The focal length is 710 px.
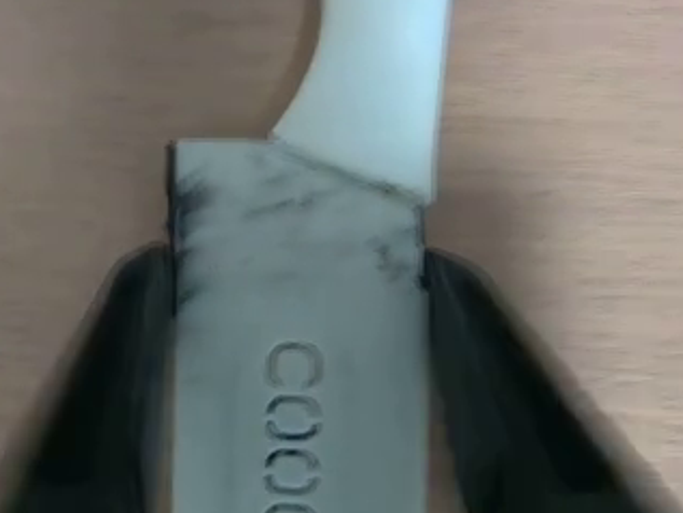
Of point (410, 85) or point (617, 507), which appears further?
point (410, 85)

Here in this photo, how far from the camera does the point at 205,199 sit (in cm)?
11.4

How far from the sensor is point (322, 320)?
4.44 inches

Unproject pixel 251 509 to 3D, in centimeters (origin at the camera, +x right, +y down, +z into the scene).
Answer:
(-1.4, 4.0, 10.9)

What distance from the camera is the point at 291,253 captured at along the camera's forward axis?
11.4cm

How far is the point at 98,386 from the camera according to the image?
88 mm

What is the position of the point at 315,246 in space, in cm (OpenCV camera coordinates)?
(-0.4, -0.2, 11.4)

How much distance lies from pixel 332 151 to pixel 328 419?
0.043 meters

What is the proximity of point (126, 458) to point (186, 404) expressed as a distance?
0.030 metres

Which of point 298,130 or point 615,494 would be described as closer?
point 615,494

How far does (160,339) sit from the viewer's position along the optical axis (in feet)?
0.339

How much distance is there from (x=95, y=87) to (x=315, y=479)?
7.9 centimetres

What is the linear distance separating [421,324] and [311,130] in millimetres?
36

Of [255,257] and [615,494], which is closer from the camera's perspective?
[615,494]

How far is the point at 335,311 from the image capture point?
0.113m

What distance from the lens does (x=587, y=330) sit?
0.134m

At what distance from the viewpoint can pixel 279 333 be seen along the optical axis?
0.112 m

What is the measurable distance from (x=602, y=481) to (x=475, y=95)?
0.251ft

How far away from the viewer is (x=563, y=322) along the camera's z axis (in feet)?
0.439

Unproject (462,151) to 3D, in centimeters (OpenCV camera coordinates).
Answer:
(2.1, -1.9, 13.4)

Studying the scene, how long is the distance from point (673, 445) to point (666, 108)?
0.062 metres
